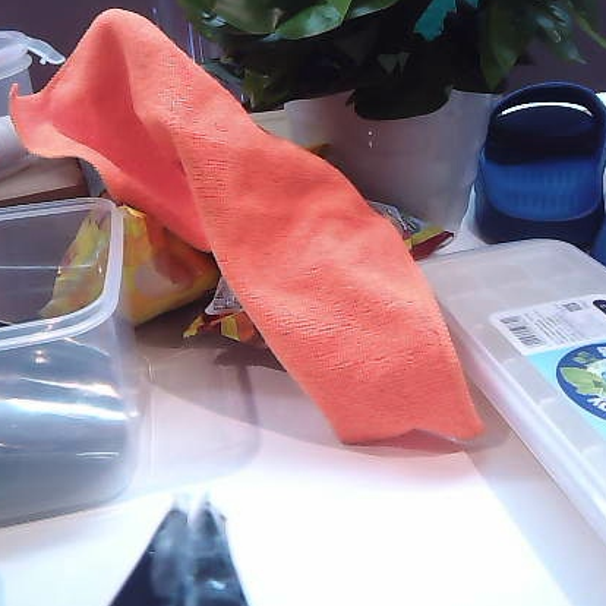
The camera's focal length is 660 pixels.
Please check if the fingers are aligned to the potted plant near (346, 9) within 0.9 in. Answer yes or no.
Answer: No.
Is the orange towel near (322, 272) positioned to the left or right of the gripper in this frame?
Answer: Right.
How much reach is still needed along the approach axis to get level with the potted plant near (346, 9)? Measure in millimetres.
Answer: Around 272 mm.
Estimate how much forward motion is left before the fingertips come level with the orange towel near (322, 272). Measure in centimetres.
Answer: Around 21.7 cm.
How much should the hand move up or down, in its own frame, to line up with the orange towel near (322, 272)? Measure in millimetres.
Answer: 95 mm down.
